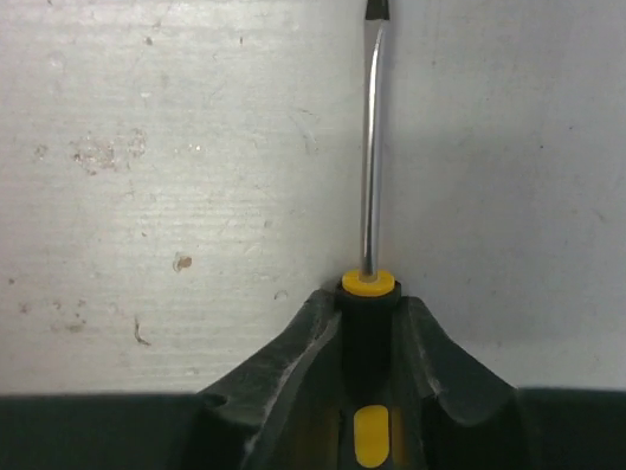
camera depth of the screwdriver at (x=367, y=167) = 5.3 in.
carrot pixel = No carrot in view.
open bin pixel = Not in this picture.
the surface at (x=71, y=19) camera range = 4.9 in.
